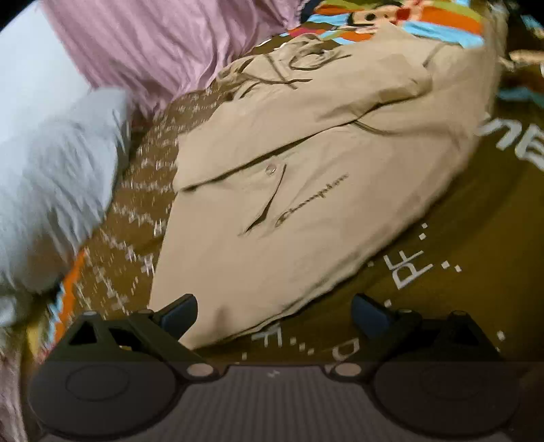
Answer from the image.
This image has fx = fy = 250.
* **lens-to-tan jacket at (x=306, y=190) distance:** 23.7 cm
* **point-to-point distance the tan jacket at (x=306, y=190)–the point at (x=290, y=260):** 7.7 cm
* **farther from camera (the point at (x=187, y=304) vs the point at (x=290, y=260)):** The point at (x=290, y=260)
* **estimated 3D distance, the point at (x=209, y=24) to the brown blanket at (x=459, y=245):** 118.1 cm
* **distance from camera to the point at (x=237, y=337):** 17.9 cm
* **Euclidean distance the point at (x=185, y=189) to the point at (x=237, y=337):** 25.3 cm
* **the brown blanket at (x=459, y=245) depth (from camera):** 12.5 cm
